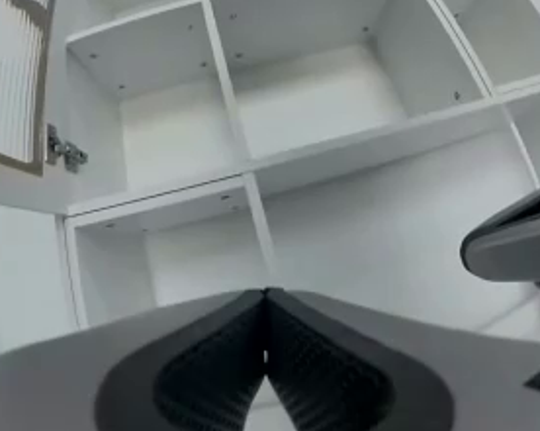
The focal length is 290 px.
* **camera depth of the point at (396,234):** 25.0 inches
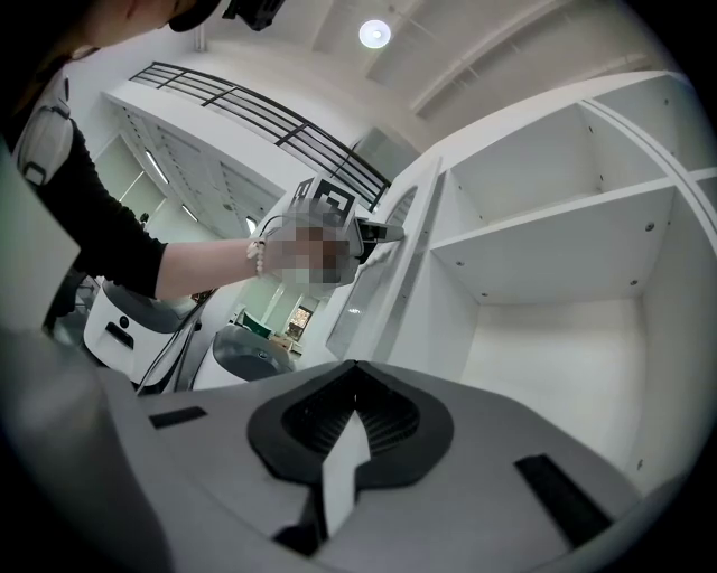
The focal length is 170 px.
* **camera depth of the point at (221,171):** 79.6 inches
